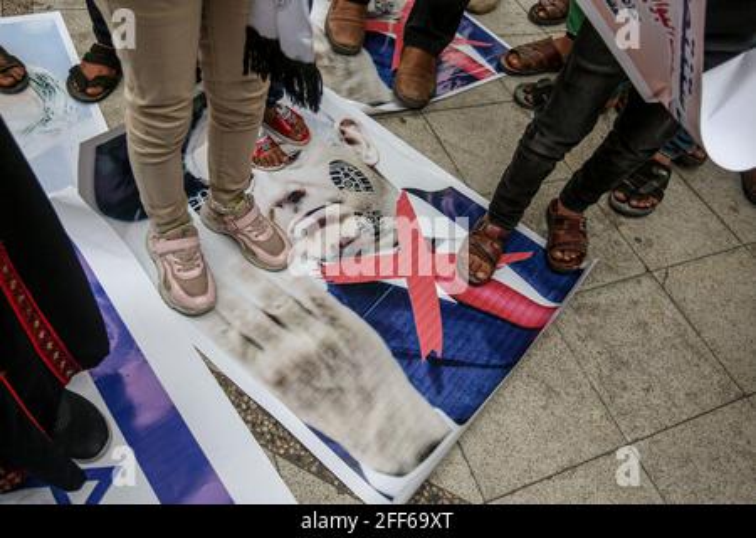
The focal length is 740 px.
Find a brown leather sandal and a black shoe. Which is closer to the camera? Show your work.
Brown leather sandal: pixel (565, 239), depth: about 199.8 cm
Black shoe: pixel (79, 427), depth: about 151.6 cm
Depths: 151.6 < 199.8
Closer: black shoe
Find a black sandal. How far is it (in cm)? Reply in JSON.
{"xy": [98, 81], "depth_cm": 204.7}
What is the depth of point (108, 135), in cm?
198.9
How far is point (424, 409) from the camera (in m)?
1.705
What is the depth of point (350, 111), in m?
2.209
